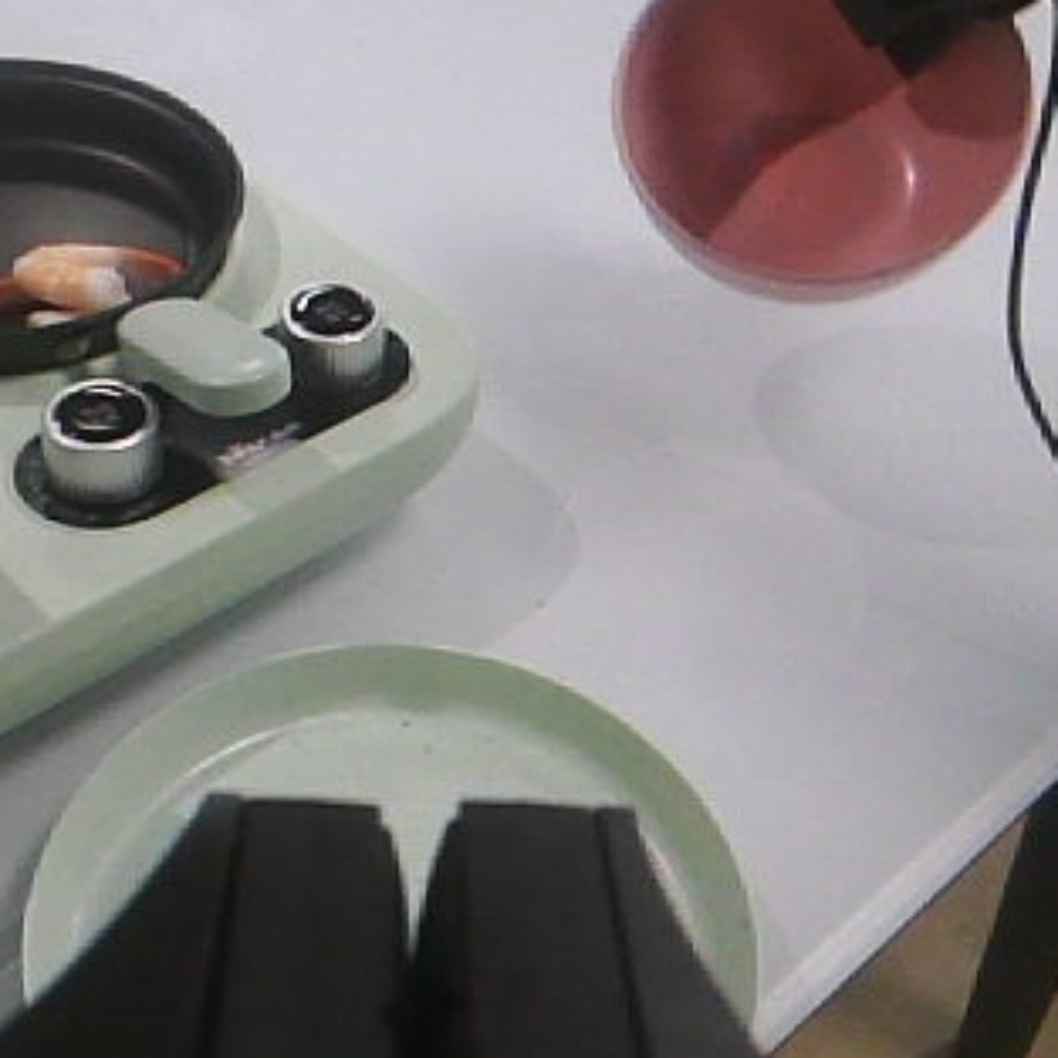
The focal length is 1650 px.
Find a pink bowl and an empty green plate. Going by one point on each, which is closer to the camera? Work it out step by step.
Pink bowl: pixel (826, 109), depth ≈ 54.2 cm
Empty green plate: pixel (589, 765), depth ≈ 47.4 cm
Compare the depths: 47.4 < 54.2
Closer to the camera: empty green plate
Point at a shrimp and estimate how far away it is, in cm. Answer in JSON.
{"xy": [76, 275], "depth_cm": 52.3}
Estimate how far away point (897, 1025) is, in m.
1.329
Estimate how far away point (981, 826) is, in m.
0.482
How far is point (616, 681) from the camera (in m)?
0.513
